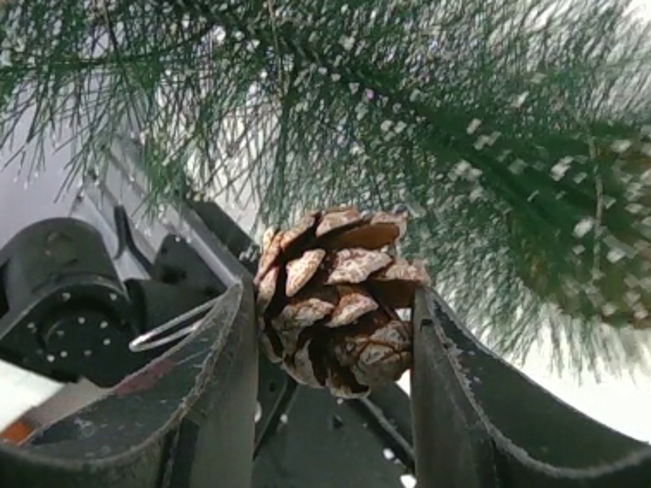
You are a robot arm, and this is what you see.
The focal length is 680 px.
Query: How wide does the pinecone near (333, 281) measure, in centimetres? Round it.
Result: Approx. 3cm.
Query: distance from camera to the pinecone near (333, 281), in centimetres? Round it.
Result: Approx. 14cm.
